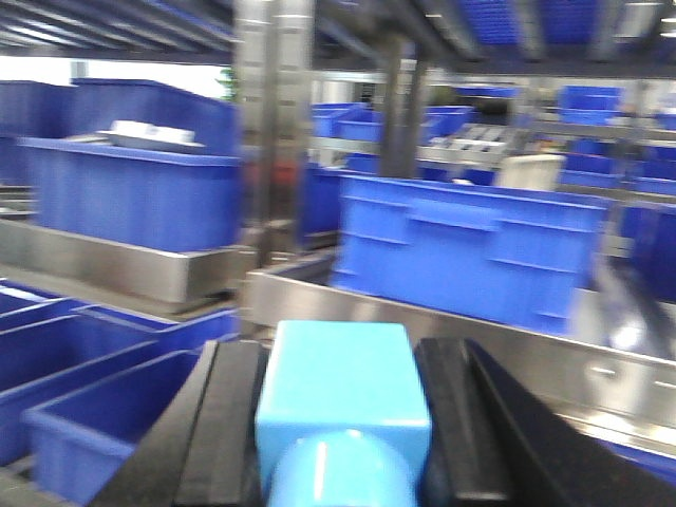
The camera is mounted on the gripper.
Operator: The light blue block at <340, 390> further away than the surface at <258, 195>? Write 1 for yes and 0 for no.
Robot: 0
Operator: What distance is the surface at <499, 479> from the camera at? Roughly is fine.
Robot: approximately 8 centimeters
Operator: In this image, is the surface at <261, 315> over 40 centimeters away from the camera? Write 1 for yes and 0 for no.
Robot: 1
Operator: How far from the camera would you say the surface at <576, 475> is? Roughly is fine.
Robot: approximately 7 centimeters
